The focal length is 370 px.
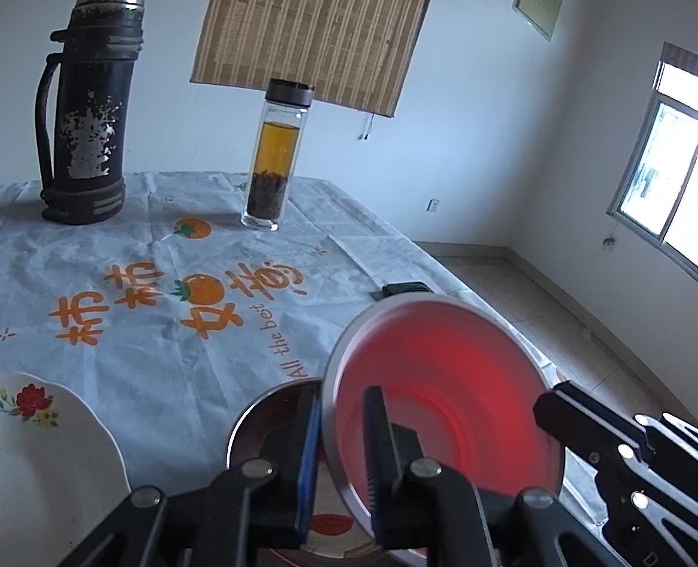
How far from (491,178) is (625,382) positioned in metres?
1.940

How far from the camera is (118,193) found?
43.3 centimetres

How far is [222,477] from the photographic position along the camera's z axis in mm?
72

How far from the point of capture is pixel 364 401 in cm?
11.0

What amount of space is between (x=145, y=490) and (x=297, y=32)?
196.2 cm

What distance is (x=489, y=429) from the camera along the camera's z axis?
15.9 cm

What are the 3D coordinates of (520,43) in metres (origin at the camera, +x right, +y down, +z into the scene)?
(1.279, -1.816, 2.086)

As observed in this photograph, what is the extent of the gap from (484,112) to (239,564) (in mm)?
2794

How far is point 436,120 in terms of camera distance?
2.181 meters

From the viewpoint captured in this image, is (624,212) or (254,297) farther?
(624,212)

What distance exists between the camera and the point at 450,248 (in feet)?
9.634

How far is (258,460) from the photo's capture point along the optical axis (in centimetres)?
7.8

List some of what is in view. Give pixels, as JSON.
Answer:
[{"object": "metal-rimmed bowl", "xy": [279, 417]}]

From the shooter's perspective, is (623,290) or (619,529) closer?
(619,529)

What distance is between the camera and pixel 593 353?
2341 mm

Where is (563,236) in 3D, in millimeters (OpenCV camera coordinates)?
(1944, -454, 2898)

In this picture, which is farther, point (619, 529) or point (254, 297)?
point (254, 297)

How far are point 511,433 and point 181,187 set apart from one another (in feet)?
2.041
